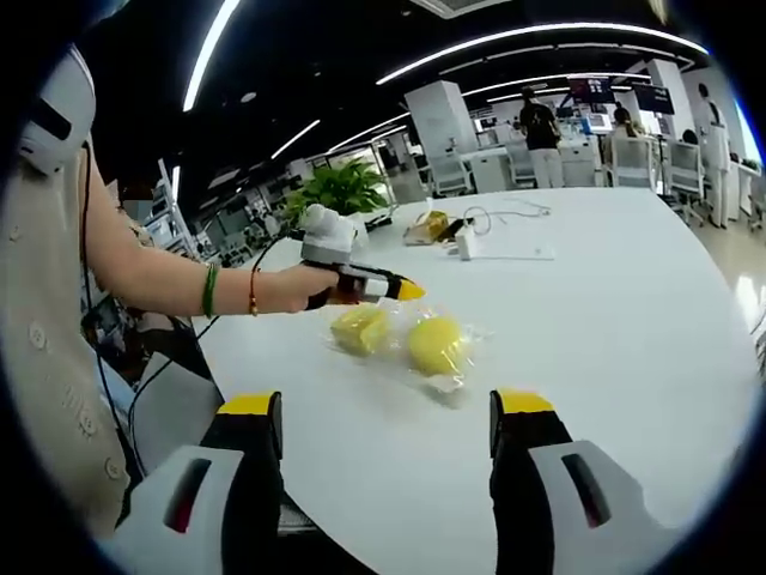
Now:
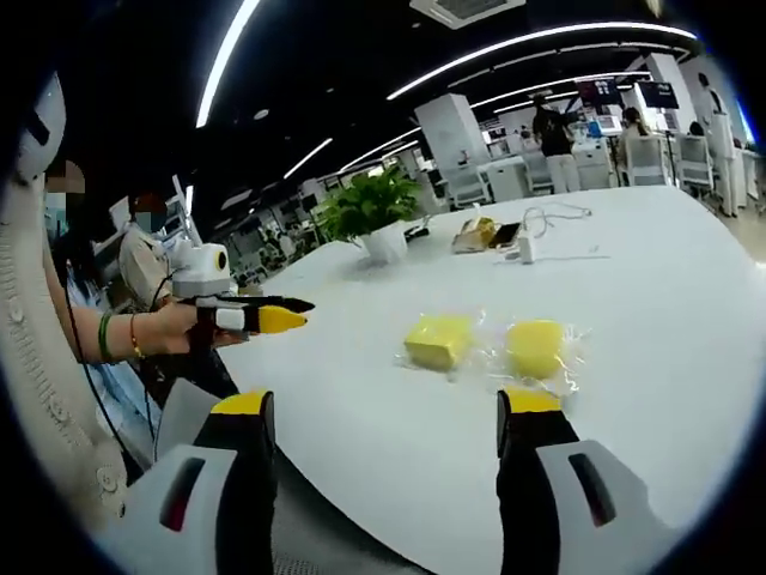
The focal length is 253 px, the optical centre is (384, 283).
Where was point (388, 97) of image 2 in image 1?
[377, 82]
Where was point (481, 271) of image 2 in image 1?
[421, 265]
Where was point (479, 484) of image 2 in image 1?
[359, 455]
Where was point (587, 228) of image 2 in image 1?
[541, 227]
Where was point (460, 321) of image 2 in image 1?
[377, 313]
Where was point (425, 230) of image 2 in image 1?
[388, 220]
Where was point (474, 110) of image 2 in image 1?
[465, 99]
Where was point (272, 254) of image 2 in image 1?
[257, 234]
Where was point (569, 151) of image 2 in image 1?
[554, 146]
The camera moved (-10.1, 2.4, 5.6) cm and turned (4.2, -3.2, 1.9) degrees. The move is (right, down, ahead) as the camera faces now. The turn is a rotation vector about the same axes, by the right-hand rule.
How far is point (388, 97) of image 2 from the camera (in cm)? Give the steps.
Same point in image 1: (377, 82)
Lens distortion: too large to triangulate
Estimated depth ≈ 374.9 cm
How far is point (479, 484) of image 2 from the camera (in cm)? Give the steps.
Same point in image 1: (359, 455)
Lens distortion: too large to triangulate
Estimated depth ≈ 17.3 cm
